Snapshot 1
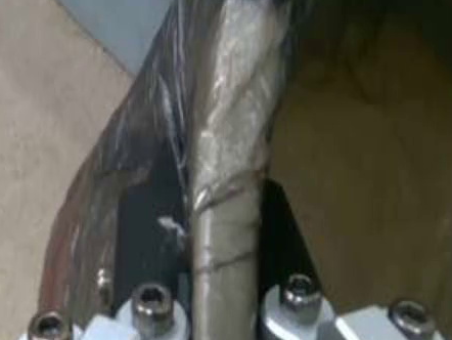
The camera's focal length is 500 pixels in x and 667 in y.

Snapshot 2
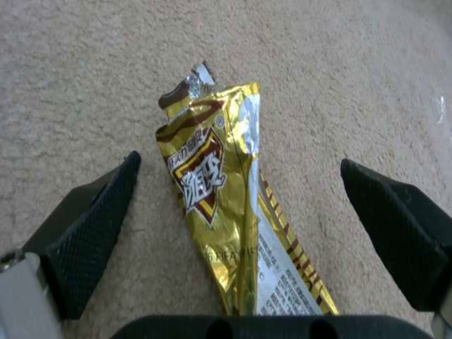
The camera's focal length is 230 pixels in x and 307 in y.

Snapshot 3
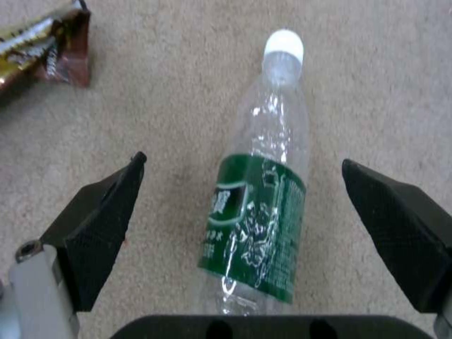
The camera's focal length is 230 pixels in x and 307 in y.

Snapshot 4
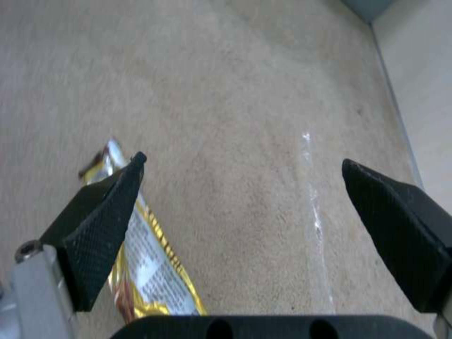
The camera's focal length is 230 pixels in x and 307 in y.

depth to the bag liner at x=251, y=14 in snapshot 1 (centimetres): 10
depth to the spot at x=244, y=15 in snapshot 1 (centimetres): 10
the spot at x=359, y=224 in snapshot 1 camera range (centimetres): 21
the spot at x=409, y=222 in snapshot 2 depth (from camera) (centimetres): 8
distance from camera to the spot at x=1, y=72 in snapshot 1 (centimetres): 59
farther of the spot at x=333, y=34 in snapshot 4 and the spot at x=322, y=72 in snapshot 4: spot at x=333, y=34 in snapshot 4
